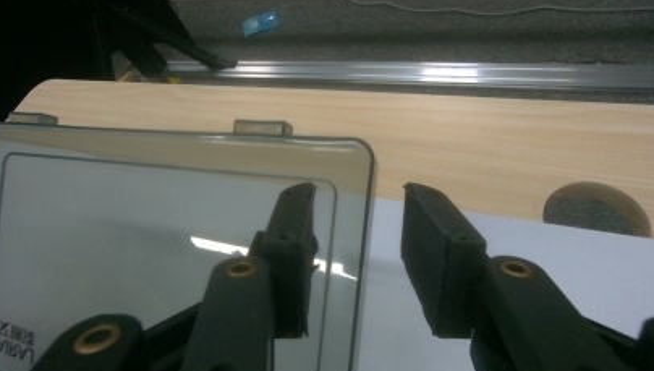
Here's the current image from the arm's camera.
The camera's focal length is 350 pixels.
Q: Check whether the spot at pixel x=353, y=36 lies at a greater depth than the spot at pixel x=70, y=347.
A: yes
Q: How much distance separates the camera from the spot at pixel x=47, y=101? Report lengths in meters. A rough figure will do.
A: 0.38 m
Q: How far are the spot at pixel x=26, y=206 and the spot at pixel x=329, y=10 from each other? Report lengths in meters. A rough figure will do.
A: 1.31 m
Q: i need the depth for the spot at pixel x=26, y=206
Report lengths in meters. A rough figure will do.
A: 0.19 m
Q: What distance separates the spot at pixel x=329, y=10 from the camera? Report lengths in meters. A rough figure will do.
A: 1.31 m
